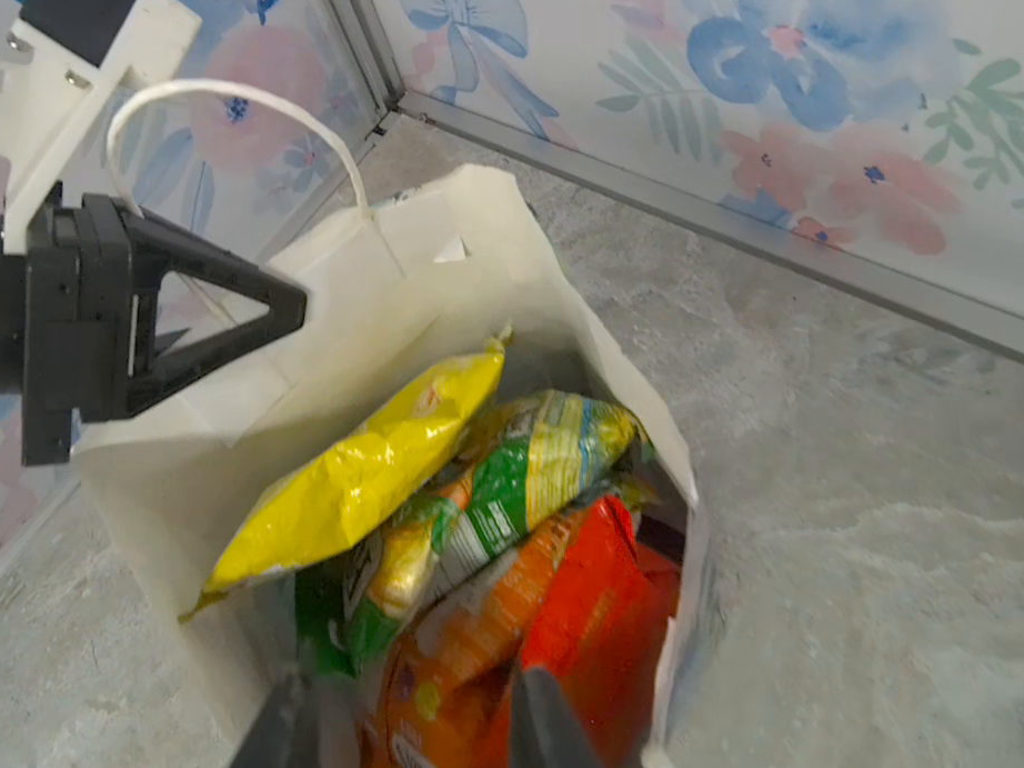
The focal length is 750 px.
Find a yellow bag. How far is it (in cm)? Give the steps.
Position in the image: (334, 499)
Endpoints: (198, 601), (500, 375)
Size in pixels = √((500 - 198)² + (601 - 375)²) = 377 px
True size ≈ 12.4 cm
Depth = focal length · true size / size in pixels = 750 · 12.4 / 377 = 24.7 cm
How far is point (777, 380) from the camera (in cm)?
47.2
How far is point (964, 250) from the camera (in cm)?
45.8
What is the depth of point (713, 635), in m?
0.41
